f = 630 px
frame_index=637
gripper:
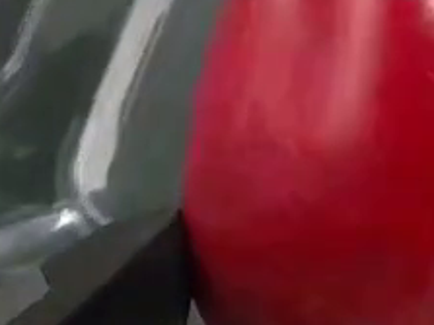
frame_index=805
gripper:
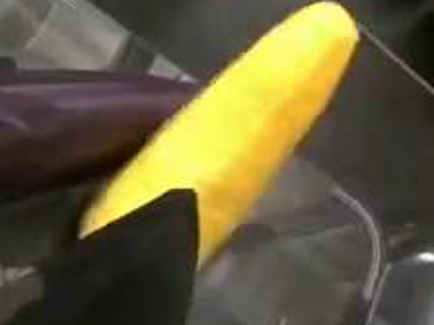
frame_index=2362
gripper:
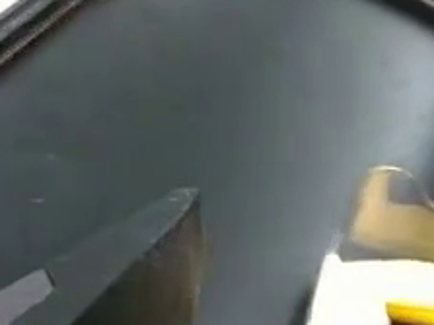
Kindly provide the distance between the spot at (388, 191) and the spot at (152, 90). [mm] 212 mm
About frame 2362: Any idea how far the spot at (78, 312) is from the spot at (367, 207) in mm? 323 mm
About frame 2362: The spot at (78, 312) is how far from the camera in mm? 69 mm
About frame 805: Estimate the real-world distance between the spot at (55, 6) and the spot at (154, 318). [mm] 203 mm
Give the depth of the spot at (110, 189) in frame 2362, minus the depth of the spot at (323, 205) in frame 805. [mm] 138 mm
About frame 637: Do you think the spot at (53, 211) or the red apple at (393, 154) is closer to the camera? the red apple at (393, 154)
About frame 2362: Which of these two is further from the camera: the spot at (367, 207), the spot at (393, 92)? the spot at (393, 92)
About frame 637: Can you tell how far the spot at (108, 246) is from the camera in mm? 85 mm
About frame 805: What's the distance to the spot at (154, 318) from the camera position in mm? 90 mm
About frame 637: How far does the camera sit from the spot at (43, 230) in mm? 239 mm
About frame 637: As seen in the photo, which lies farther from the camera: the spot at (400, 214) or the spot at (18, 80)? the spot at (18, 80)
